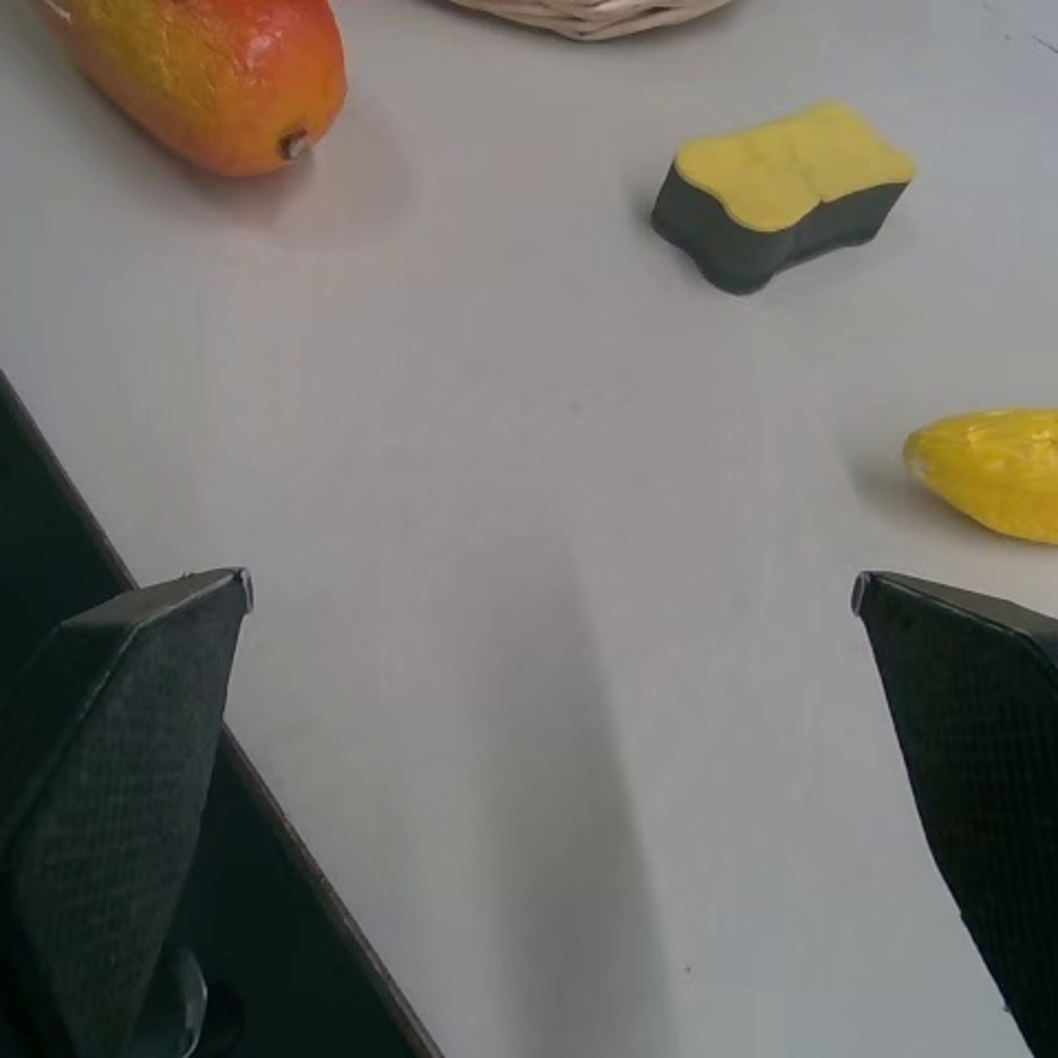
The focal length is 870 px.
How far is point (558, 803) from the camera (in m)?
0.153
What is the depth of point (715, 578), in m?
0.186
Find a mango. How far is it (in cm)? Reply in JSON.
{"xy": [234, 82], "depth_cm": 18.7}
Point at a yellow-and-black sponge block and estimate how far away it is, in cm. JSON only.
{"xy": [759, 199], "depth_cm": 22.7}
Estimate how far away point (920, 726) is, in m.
0.089
